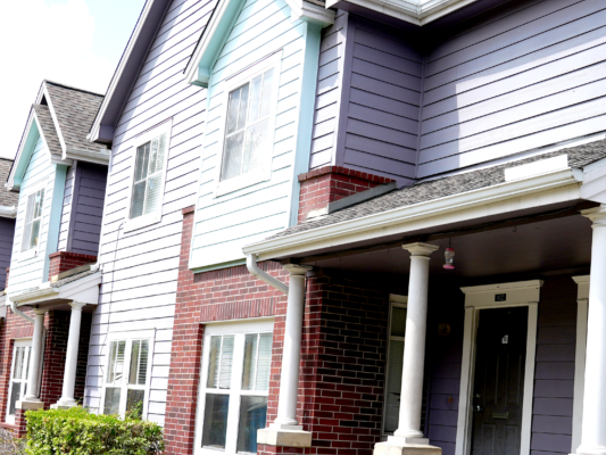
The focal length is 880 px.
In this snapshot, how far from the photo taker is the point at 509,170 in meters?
7.22

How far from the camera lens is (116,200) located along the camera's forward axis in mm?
16843

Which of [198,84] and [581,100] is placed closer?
[581,100]

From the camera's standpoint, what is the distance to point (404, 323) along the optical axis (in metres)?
10.7

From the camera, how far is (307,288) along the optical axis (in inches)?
397

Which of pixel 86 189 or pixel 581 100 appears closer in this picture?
pixel 581 100

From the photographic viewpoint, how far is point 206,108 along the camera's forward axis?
13723mm

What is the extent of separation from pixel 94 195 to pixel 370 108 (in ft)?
32.8

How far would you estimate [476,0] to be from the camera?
9.79 meters

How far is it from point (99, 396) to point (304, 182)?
280 inches

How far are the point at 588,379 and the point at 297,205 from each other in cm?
523

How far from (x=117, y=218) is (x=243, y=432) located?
649 cm

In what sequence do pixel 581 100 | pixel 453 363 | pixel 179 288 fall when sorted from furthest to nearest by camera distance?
pixel 179 288 > pixel 453 363 > pixel 581 100

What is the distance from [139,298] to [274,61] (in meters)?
5.18

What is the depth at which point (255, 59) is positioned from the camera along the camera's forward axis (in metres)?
12.2

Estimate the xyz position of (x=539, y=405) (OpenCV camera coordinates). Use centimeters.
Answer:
(245, 185, 882)

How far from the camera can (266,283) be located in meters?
10.9

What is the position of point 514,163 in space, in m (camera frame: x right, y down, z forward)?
(2.16, -0.66, 8.89)

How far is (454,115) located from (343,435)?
12.9ft

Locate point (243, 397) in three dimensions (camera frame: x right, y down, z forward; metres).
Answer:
(-0.75, 2.19, 11.44)

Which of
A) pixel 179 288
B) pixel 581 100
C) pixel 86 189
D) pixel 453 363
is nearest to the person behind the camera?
pixel 581 100

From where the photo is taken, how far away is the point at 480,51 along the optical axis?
1008 cm
